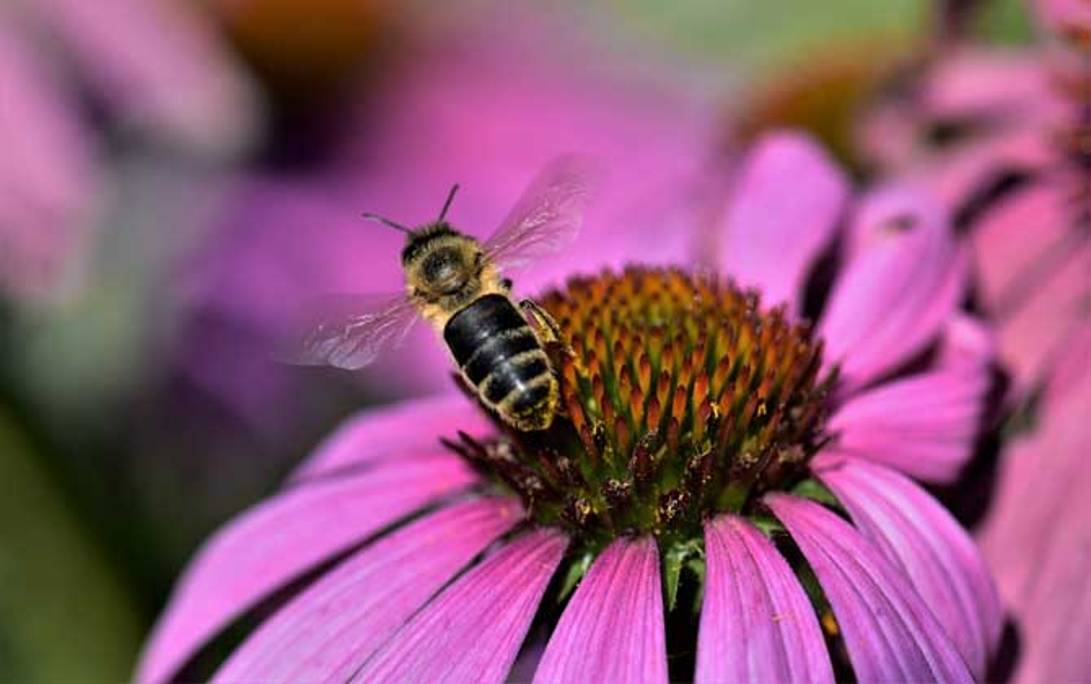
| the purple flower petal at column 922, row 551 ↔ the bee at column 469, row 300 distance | 35 mm. |
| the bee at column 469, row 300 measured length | 23 mm. |
